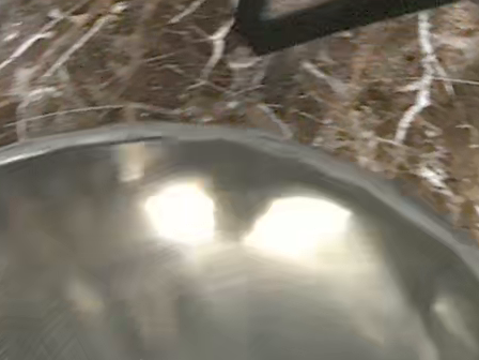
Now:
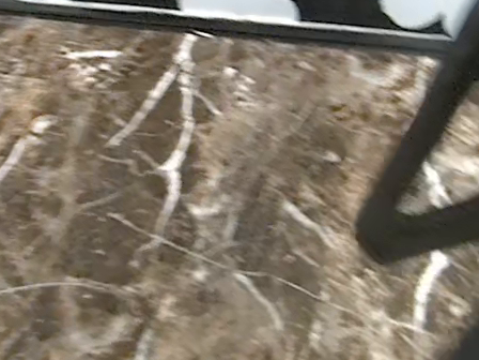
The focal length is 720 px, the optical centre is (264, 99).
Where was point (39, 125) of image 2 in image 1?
[116, 8]
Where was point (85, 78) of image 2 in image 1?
out of view
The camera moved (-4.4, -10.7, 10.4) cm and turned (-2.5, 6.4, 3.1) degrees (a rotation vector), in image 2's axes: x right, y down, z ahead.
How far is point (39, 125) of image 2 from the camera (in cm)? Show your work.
In image 1: (116, 8)
Lens distortion: small, but non-square pixels can throw off triangulation
Depth by eye ≈ 49.0 cm
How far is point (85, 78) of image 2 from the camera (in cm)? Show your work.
In image 1: out of view, so can't triangulate
Depth by eye ≈ 52.2 cm
